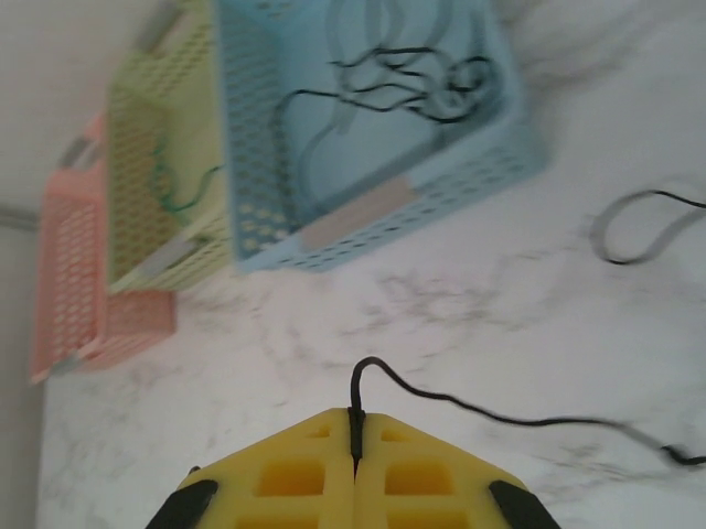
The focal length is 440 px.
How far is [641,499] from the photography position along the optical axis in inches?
8.19

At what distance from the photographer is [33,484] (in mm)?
705

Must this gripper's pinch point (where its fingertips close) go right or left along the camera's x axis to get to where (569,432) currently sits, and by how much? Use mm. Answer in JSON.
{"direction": "right", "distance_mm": 116}

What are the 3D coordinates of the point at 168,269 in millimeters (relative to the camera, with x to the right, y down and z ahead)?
(-180, 2, 423)

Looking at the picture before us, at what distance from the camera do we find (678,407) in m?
0.205

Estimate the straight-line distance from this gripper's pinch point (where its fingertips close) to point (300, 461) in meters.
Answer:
0.024

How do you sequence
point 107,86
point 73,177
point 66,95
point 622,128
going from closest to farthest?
1. point 622,128
2. point 107,86
3. point 66,95
4. point 73,177

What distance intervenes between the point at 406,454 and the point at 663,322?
0.203 metres

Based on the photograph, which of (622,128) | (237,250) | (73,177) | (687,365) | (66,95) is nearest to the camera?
(687,365)

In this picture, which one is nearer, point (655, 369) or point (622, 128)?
point (655, 369)

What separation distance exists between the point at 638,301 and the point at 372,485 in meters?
0.215

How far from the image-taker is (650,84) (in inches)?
9.23

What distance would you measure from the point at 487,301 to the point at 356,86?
0.214 meters

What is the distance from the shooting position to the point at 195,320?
47.3 centimetres

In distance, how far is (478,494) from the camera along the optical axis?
61 millimetres

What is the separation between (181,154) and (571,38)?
44.7cm

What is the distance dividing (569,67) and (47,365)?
643 mm

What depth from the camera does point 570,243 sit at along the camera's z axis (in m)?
0.247

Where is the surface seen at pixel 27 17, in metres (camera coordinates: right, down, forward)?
(-0.349, -0.269, 0.463)

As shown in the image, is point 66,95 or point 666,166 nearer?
point 666,166

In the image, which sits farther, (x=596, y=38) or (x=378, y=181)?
(x=378, y=181)

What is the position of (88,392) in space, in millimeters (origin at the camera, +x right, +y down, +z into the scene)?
(-376, 178, 613)

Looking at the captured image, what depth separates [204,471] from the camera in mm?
67

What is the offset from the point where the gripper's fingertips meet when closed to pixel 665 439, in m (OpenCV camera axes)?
(0.149, 0.046, 0.113)

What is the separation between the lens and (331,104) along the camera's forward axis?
1.253 ft

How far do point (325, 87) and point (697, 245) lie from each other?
0.994 feet

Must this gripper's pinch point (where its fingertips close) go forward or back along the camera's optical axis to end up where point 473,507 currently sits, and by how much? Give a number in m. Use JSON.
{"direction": "back", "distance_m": 0.035}
